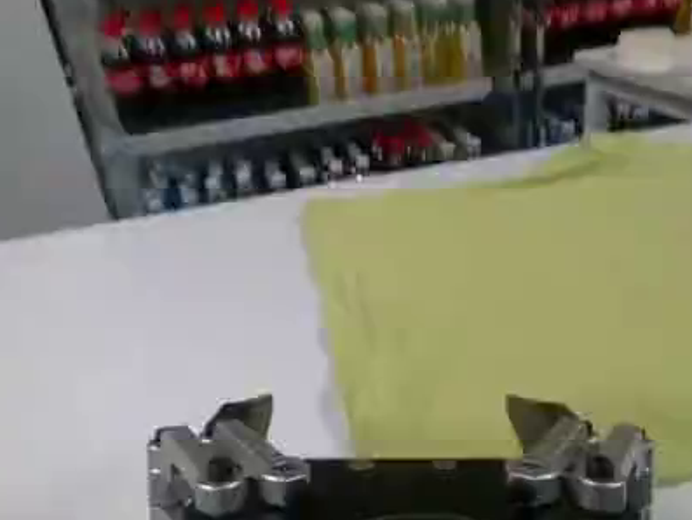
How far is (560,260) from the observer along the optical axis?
1.488 feet

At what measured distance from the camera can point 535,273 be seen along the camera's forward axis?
0.443m

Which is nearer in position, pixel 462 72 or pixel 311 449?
pixel 311 449

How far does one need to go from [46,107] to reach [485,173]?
1.590m

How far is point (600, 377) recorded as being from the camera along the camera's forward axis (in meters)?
0.329

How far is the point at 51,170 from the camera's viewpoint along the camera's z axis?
184.8 centimetres

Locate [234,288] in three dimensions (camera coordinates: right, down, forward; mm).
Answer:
(-94, 24, 490)

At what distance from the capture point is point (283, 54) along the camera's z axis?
130.2cm

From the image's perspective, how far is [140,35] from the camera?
1246 millimetres

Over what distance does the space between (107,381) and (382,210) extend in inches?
11.99

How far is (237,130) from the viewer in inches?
51.87

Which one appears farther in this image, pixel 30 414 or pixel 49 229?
pixel 49 229

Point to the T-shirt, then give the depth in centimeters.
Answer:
(635, 287), 40.4 centimeters

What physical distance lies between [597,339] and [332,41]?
1137mm

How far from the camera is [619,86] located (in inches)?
45.58

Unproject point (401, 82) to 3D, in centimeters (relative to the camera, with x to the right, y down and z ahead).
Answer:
(13.3, -42.0, 136.8)

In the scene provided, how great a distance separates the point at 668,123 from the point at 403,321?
1.415m
